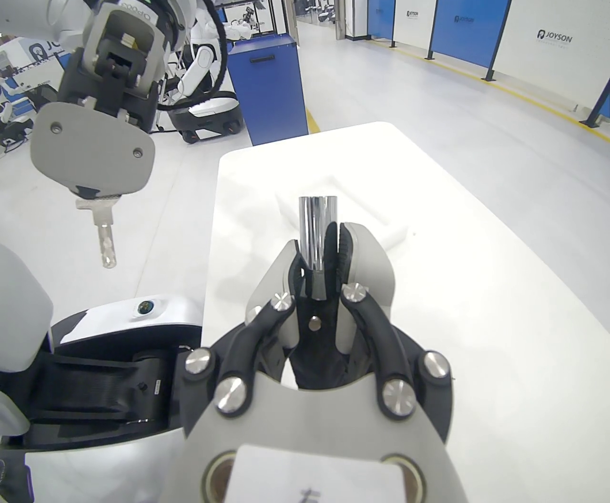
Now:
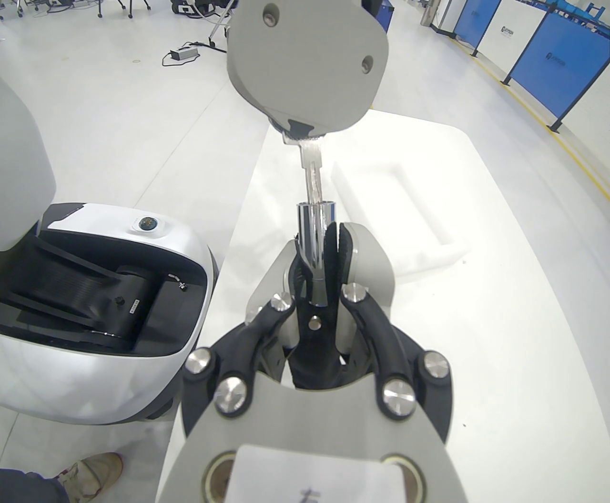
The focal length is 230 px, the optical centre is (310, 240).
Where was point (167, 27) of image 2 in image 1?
hidden
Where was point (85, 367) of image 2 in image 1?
[127, 454]
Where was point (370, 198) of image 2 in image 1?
hidden
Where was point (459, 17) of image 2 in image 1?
[367, 19]
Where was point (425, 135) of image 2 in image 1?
[353, 141]
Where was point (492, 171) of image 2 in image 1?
[446, 139]
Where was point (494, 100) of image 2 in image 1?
[425, 77]
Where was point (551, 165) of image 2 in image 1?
[500, 111]
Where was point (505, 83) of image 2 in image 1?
[429, 58]
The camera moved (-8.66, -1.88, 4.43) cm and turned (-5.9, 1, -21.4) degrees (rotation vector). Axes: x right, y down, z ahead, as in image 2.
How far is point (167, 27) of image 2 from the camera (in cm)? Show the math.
Same point in image 1: hidden, so can't triangulate
Depth ≈ 258.7 cm
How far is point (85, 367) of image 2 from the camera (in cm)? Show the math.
Same point in image 1: (127, 454)
Lens distortion: too large to triangulate
Depth ≈ 46.1 cm
